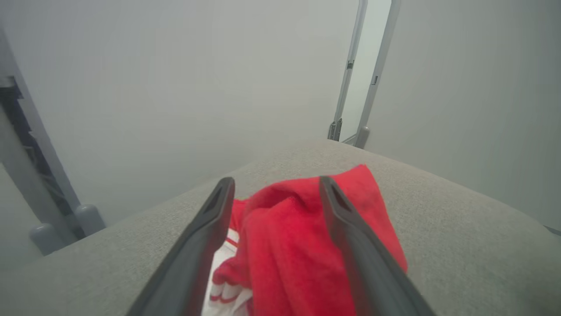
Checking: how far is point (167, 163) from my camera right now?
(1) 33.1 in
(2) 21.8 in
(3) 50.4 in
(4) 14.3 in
2
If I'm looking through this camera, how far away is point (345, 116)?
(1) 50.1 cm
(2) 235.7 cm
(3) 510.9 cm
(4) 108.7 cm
4
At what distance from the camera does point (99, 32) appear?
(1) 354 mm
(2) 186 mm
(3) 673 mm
1
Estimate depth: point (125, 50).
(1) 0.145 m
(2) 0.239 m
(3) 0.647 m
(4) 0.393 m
4
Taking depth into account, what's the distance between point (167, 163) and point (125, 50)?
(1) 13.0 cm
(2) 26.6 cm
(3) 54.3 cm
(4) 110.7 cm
2
